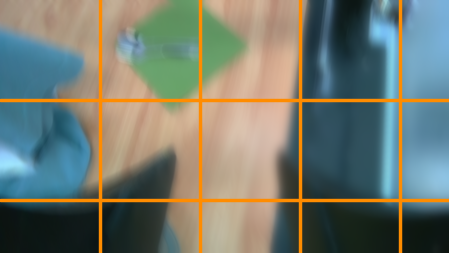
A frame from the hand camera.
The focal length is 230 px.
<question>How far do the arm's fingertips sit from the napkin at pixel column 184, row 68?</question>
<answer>33.1 centimeters</answer>
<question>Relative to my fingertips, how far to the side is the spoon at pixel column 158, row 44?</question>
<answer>left 14.3 centimeters</answer>
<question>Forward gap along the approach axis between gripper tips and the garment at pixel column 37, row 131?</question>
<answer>11.2 centimeters</answer>
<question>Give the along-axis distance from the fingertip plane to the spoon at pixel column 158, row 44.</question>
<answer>34.4 centimeters</answer>
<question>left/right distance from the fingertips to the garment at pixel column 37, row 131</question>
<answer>left 26.3 centimeters</answer>
